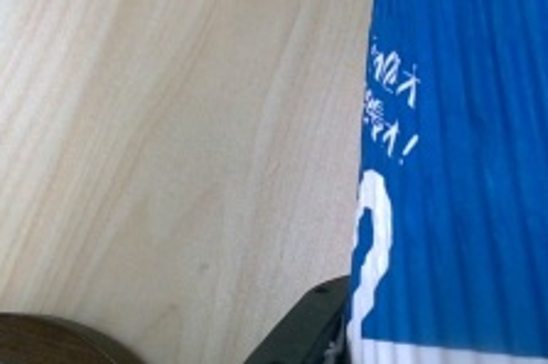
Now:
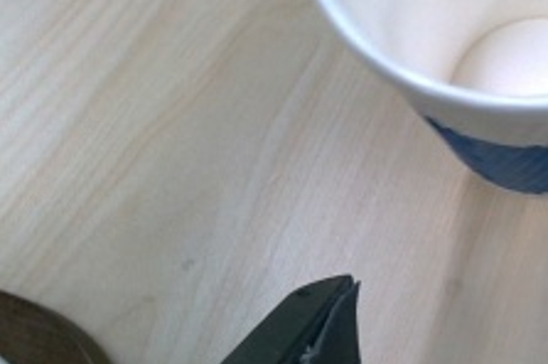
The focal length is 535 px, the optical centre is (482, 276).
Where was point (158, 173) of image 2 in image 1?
[159, 175]
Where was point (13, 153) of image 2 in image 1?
[20, 170]
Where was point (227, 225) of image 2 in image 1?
[234, 223]
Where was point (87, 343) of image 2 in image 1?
[123, 358]
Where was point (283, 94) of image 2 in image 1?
[271, 71]
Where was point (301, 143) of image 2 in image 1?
[295, 126]
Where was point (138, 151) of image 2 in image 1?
[137, 153]
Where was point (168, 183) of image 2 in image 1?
[170, 185]
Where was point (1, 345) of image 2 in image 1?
out of view
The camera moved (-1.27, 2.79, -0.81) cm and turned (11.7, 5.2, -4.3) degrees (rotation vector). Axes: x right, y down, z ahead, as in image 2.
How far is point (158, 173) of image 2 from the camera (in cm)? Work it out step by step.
In image 1: (159, 175)
Lens distortion: small
Without the rotation = (159, 175) rotated by (-11.7, -5.2, 4.3) degrees = (102, 256)
Shift in y = 256 - 173 = 83 px
Pixels from centre = 256 - 276 = -20 px
Depth = (focal length * move down - pixels from centre * move ahead) / shift = (535 * 2.79 - (-20) * (-0.81)) / 83 = (1492.65 - 16.2) / 83 = 1476.45 / 83 = 17.8 cm
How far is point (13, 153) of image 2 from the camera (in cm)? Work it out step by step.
In image 1: (20, 170)
Lens distortion: too large to triangulate
Depth: about 17.2 cm
